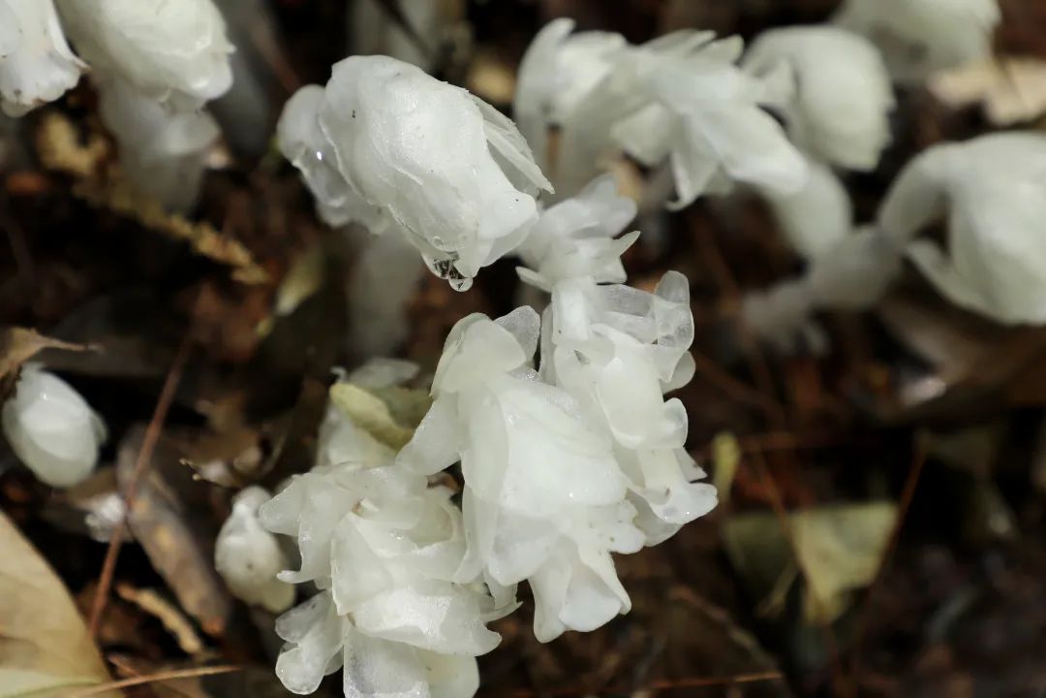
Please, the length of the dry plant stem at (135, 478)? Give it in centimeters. My estimate is 2.8 cm.
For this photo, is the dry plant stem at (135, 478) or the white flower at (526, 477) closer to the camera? Closer: the white flower
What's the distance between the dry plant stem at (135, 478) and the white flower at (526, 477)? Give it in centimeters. About 4.2 cm.
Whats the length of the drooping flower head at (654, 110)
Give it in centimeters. Roughly 2.6 cm at its longest.
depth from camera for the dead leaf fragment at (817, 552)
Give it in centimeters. It's about 15.3 cm away.
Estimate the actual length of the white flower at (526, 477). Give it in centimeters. That's around 2.3 cm.
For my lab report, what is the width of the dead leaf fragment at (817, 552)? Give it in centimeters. That'd be about 1.1 cm.
